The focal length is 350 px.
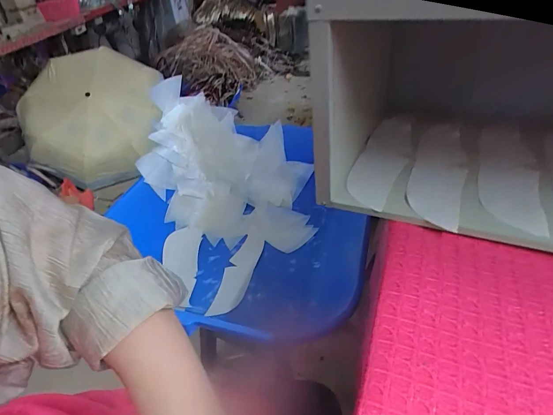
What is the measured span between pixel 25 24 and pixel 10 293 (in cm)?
225.6

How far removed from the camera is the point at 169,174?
0.882 metres

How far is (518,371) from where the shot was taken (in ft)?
0.910

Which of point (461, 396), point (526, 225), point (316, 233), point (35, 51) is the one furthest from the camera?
point (35, 51)

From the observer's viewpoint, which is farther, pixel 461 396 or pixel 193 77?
pixel 193 77

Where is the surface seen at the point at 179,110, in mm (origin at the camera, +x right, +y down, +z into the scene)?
(-265, -263, 927)

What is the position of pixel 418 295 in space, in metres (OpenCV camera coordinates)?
(0.130, 0.082, 0.331)

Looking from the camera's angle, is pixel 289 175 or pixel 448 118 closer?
pixel 448 118

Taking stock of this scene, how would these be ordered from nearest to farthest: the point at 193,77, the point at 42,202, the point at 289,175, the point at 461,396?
the point at 42,202
the point at 461,396
the point at 289,175
the point at 193,77

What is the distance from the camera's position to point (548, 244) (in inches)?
14.31

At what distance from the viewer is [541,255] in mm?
359

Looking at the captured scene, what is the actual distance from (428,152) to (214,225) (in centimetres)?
56.8

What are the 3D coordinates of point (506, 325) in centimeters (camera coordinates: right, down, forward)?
(19.4, 10.0, 30.7)

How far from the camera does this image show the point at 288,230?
0.873 m

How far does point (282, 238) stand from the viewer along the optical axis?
0.859 meters

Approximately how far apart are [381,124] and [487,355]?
38.5cm

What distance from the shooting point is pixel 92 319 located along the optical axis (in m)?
0.248

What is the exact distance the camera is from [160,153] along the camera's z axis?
0.890 metres

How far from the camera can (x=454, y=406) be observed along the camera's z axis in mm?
260

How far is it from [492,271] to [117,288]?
1.128ft

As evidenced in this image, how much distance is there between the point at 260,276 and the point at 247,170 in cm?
32.7

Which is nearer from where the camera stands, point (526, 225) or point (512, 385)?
point (512, 385)

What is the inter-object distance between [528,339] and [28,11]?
2.540 meters
